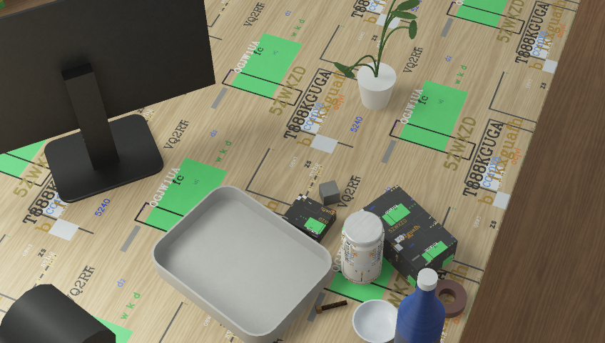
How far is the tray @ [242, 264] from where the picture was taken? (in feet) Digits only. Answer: 5.8
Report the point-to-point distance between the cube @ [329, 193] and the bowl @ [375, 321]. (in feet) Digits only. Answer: 0.9
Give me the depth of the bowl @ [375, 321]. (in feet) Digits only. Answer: 5.5
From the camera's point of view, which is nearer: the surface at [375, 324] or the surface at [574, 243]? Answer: surface at [375, 324]
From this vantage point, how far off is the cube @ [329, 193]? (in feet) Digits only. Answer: 5.9
